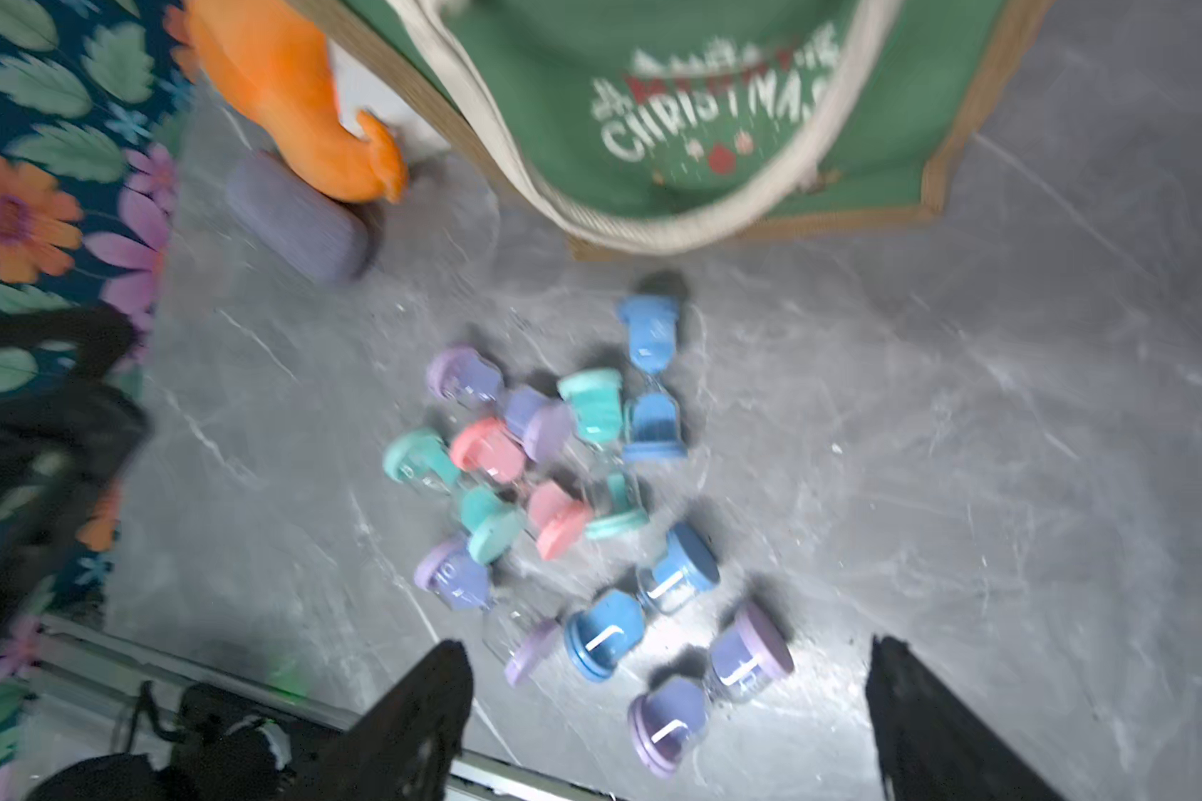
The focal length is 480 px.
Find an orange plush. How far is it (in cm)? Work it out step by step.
Pixel: (260, 49)
Opposite edges: (257, 123), (328, 57)
Size in pixels = sqrt((328 - 257)**2 + (123 - 57)**2) = 97 px
Real size ~ 7.8 cm
Depth = focal length * real size / size in pixels = 480 * 7.8 / 97 = 38.6 cm
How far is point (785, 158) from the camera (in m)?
0.194
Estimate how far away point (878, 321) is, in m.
0.309
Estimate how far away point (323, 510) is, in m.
0.413
